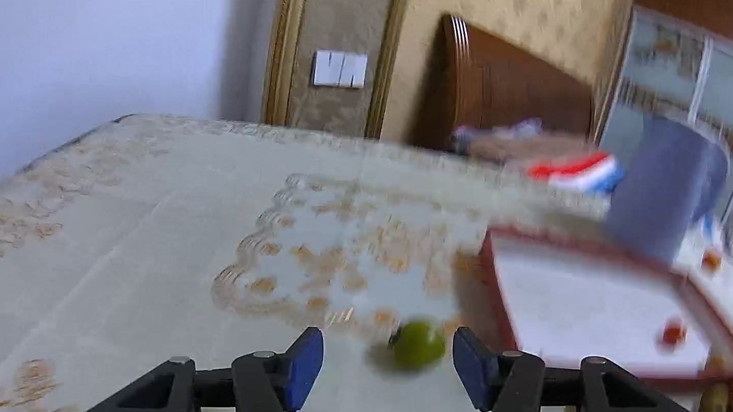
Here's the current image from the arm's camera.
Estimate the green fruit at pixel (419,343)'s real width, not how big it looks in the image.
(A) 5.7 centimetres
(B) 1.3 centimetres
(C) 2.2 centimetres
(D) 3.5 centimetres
D
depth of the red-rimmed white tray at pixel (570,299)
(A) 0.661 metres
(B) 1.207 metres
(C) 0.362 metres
C
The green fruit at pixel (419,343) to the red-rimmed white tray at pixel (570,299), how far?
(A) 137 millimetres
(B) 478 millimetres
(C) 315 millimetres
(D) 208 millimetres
D
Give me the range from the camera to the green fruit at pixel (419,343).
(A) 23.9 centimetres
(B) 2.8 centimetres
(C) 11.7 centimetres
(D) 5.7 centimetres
A
